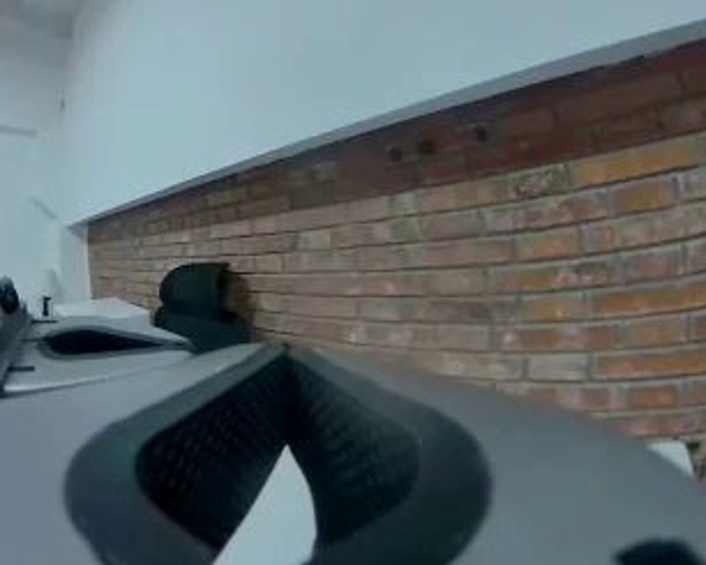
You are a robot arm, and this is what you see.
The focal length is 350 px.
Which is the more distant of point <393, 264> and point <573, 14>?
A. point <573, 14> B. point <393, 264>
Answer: B
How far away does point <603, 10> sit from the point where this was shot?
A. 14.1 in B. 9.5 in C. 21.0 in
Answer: A
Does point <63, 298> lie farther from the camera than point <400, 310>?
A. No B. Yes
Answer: B
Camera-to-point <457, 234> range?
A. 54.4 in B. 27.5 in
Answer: B
